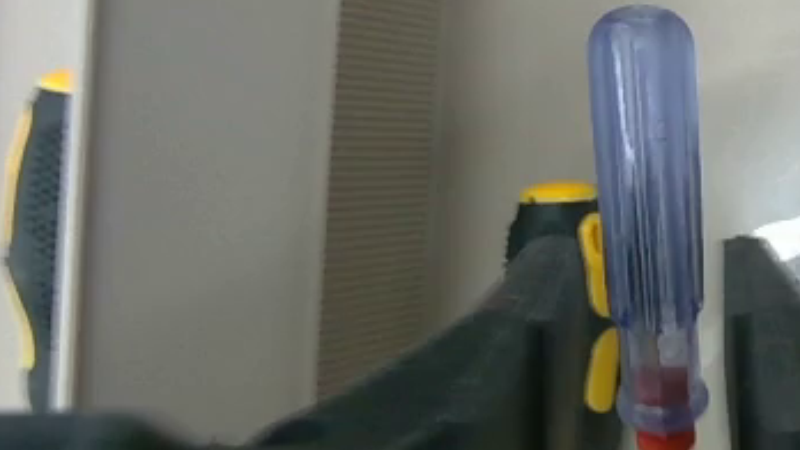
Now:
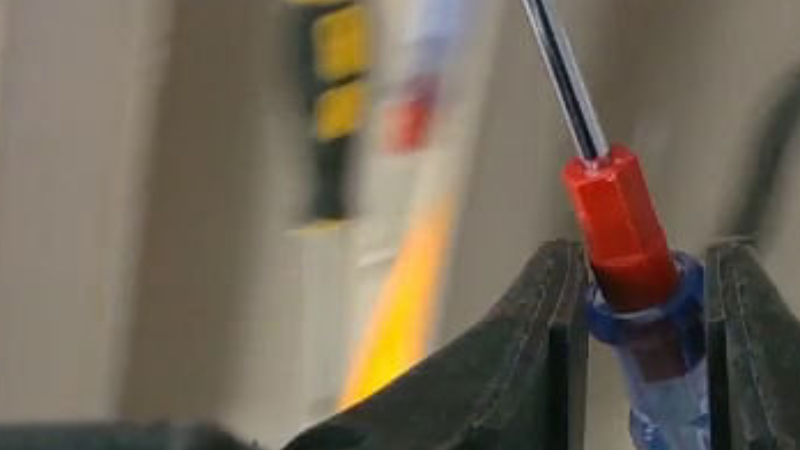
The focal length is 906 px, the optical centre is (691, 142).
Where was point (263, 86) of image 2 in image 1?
hidden
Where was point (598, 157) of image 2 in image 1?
moved
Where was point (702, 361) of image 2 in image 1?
moved
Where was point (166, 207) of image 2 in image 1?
out of view
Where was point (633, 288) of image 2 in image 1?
moved
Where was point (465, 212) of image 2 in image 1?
out of view
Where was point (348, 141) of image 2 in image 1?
[617, 415]
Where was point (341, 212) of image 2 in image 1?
out of view
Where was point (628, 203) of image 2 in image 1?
moved
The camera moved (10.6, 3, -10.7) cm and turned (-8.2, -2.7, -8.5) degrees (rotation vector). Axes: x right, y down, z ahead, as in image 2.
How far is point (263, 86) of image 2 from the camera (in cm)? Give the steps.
Match in image 1: hidden, so can't triangulate
Depth by eye ≈ 32.4 cm
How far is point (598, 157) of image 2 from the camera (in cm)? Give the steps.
Match in image 1: it moved, so can't triangulate
Depth by eye ≈ 13.3 cm
